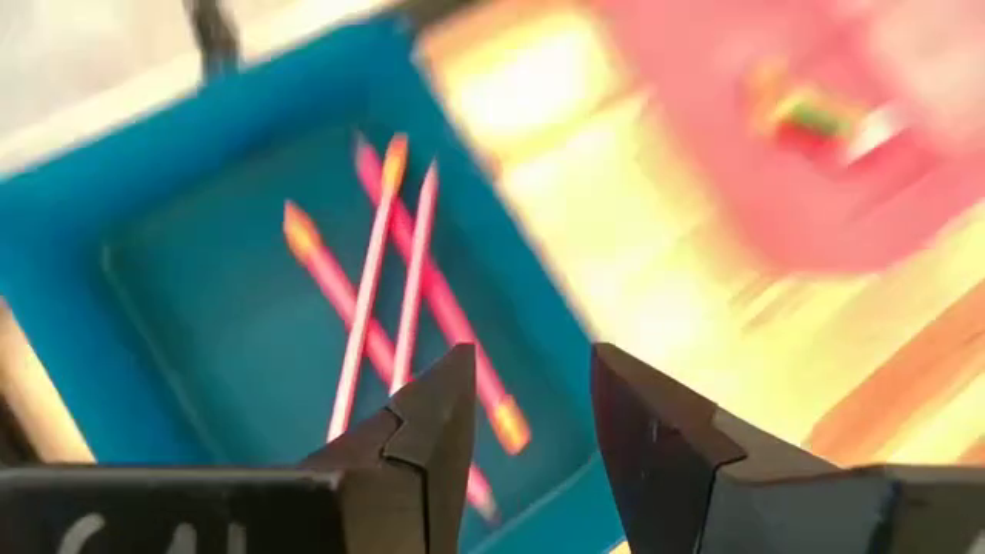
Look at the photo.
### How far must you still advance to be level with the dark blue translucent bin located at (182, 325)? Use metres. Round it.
Around 0.13 metres.

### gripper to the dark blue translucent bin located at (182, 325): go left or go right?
Left.

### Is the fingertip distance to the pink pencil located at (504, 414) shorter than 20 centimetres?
Yes.

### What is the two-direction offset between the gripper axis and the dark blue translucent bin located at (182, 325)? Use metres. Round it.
Left: 0.17 metres, down: 0.05 metres.

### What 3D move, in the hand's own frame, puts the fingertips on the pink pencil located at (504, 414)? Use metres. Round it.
Left: 0.01 metres, down: 0.10 metres, forward: 0.12 metres.

